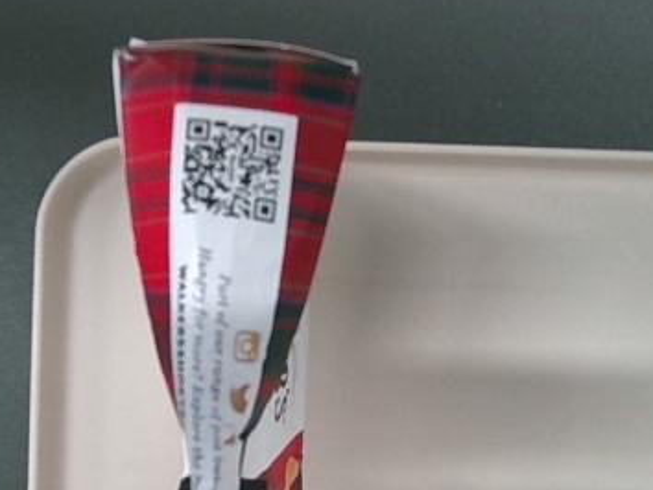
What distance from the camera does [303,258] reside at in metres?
0.115

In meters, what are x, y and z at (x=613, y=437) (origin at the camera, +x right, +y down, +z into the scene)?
(0.103, 0.070, 0.262)

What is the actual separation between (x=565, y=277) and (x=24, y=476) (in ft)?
0.676

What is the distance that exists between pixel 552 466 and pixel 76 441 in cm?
17.0

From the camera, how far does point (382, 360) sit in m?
0.256

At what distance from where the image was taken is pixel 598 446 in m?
0.262

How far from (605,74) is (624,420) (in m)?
0.126

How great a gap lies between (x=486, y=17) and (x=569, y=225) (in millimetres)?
82

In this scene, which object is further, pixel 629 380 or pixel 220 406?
pixel 629 380

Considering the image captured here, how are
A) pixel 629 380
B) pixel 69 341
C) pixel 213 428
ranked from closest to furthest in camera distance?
1. pixel 213 428
2. pixel 69 341
3. pixel 629 380

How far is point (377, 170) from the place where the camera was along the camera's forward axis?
0.857ft

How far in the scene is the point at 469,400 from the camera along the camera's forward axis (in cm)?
25.8

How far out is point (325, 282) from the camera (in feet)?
0.840

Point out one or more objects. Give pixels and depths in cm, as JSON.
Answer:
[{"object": "dark-red plaid box", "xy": [238, 179], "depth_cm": 11.0}, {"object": "cream tray", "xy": [561, 382], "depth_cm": 26.2}]

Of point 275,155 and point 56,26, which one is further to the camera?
point 56,26

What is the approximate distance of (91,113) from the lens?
25.3 centimetres

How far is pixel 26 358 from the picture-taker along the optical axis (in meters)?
0.245

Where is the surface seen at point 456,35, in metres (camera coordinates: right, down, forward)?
(0.047, -0.076, 0.268)
